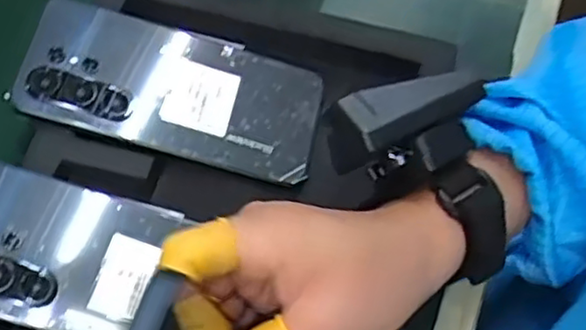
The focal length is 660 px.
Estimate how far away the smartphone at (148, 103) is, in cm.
38.0
